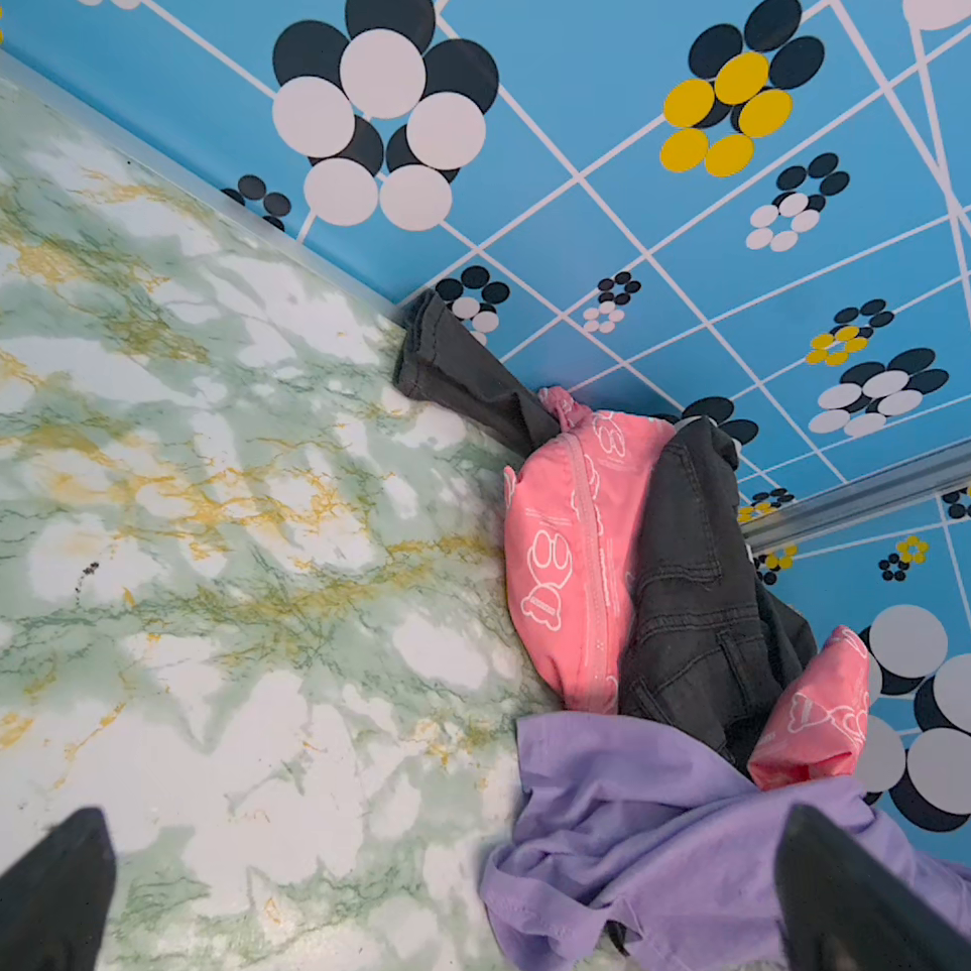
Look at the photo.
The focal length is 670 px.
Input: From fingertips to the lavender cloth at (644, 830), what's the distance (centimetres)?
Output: 41.6
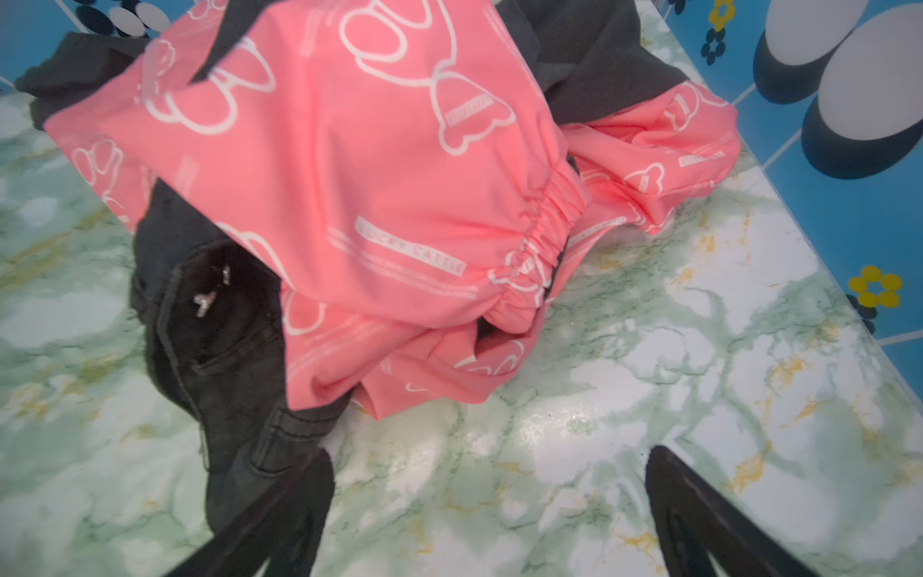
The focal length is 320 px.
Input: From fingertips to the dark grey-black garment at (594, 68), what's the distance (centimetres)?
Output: 21.1
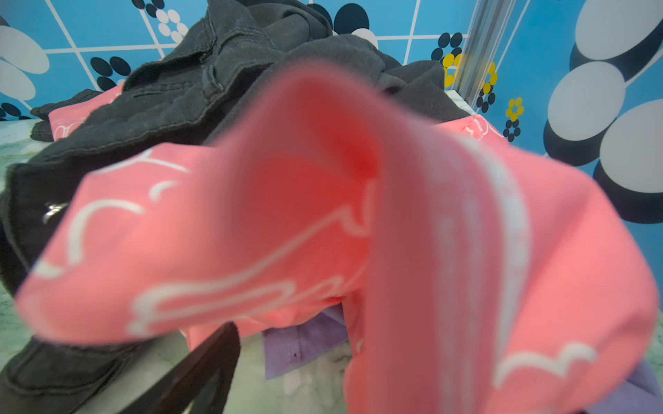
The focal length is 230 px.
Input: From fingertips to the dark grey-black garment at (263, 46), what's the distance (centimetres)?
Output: 17.6
